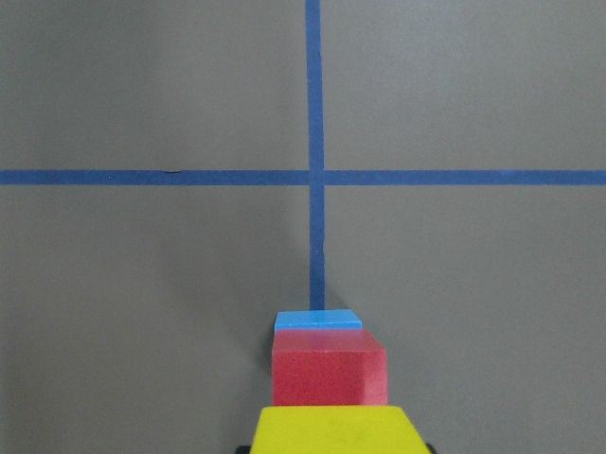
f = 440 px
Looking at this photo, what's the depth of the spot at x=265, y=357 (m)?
about 0.286 meters

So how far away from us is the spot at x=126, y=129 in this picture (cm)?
about 29.0 centimeters

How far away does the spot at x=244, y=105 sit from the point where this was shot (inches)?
about 11.4 inches

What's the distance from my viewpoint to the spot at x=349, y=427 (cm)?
about 14.3 centimeters

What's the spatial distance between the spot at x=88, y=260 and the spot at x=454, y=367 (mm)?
about 249 millimeters

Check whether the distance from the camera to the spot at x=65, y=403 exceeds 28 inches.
nope

